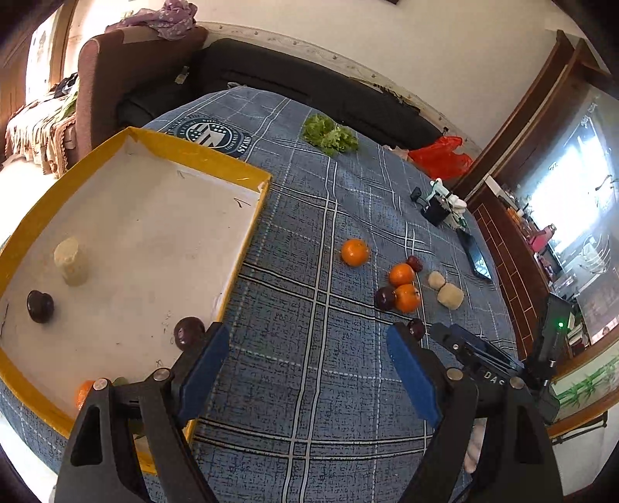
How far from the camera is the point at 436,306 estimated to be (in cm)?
32.6

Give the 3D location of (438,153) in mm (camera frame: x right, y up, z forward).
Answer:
(691, 567, 1037)

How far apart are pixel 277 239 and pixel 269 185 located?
0.064m

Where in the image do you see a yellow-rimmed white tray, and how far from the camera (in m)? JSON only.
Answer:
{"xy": [201, 155], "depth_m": 0.259}

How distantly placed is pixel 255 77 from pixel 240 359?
1.560 metres

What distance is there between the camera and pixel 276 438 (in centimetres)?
14.9

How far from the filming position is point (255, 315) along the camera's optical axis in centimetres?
21.0

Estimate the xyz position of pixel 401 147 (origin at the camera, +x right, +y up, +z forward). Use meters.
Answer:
(0.624, 0.756, 1.386)

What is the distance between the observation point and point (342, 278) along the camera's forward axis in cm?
28.2

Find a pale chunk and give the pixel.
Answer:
(72,261)

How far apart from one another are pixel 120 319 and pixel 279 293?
0.507ft

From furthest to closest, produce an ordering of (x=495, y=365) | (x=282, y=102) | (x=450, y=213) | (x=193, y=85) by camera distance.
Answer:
1. (x=193, y=85)
2. (x=282, y=102)
3. (x=450, y=213)
4. (x=495, y=365)

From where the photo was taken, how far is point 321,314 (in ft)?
0.789

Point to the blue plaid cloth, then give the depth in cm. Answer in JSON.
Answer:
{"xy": [310, 387], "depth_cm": 18.7}

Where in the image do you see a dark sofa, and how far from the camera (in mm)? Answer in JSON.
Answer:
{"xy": [310, 89], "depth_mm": 1181}

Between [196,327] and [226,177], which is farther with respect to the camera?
[226,177]

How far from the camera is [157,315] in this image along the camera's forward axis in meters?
0.165

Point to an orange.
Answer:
[83, 393]

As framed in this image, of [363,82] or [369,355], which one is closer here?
[369,355]

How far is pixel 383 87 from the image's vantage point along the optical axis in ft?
4.163

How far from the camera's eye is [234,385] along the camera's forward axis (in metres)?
0.164

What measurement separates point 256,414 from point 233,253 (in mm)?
156
